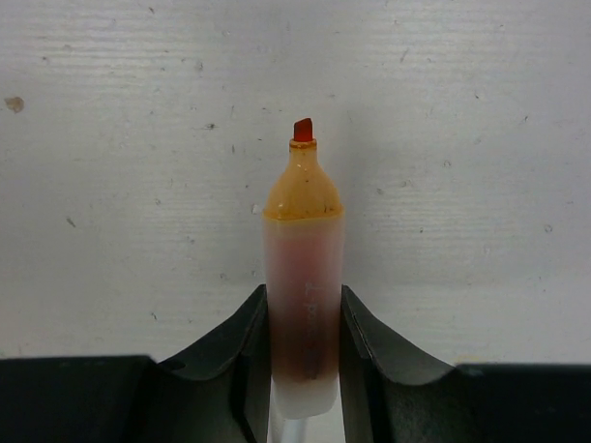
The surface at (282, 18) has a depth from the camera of 119mm.
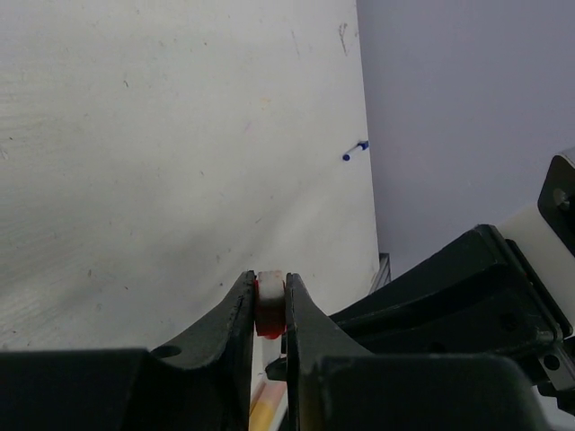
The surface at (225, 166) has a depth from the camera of 270mm.
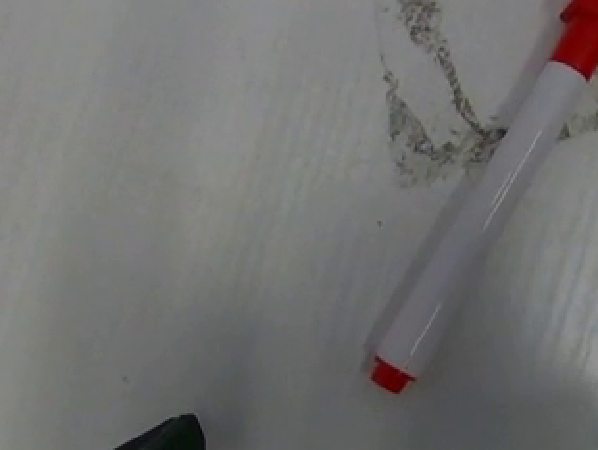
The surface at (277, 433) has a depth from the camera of 155mm.
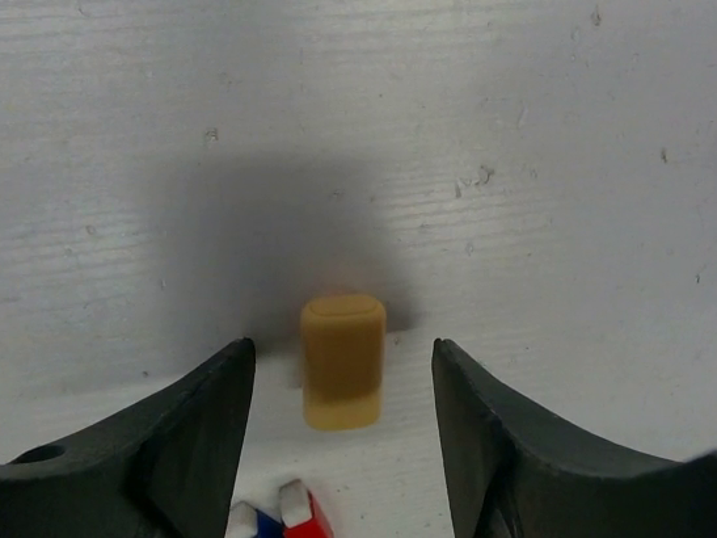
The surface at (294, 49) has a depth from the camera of 120mm.
